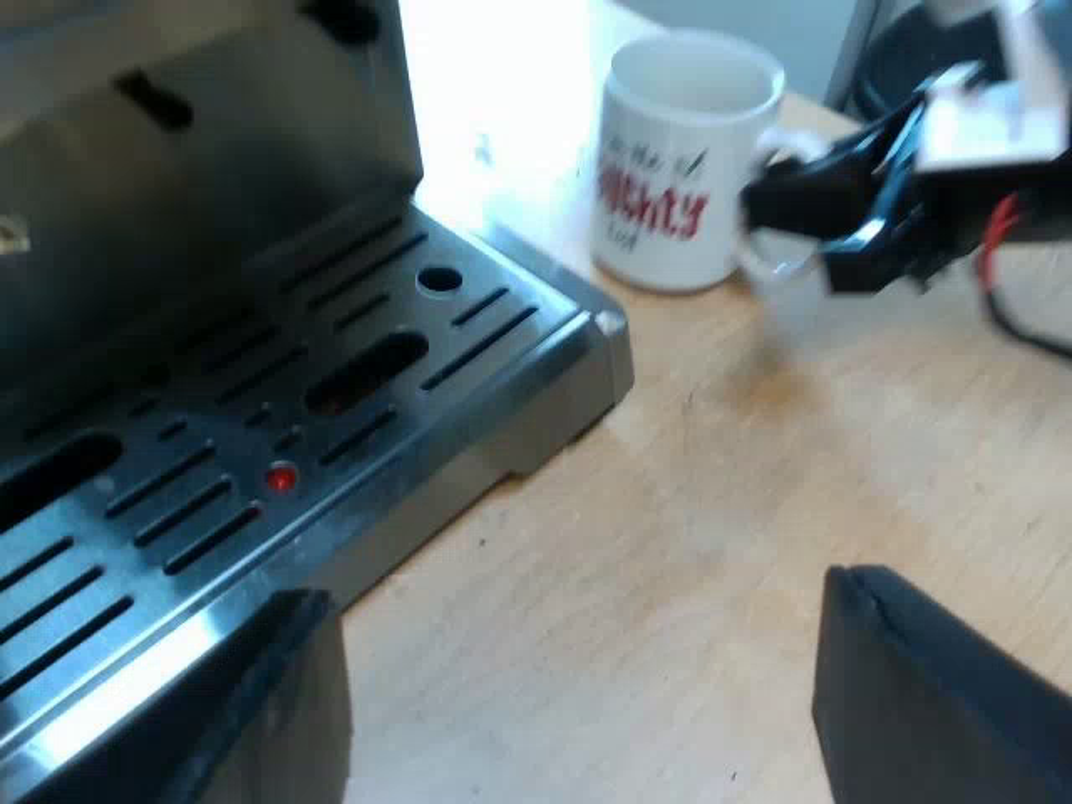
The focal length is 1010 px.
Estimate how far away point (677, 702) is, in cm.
36.5
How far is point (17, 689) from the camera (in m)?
0.291
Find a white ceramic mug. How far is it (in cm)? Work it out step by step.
Pixel: (679, 159)
Edges: (700, 287), (722, 35)
Span in the image = √((722 - 700)² + (287 - 35)²) = 253 px
True span ≈ 11.7 cm
Distance from the camera = focal length × true span / span in the image = 1010 × 11.7 / 253 = 46.7 cm
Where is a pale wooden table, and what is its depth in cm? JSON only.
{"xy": [672, 553], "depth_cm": 40.8}
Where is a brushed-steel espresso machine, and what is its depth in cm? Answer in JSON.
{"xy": [201, 186], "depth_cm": 36.8}
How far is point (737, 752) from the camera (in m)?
0.356
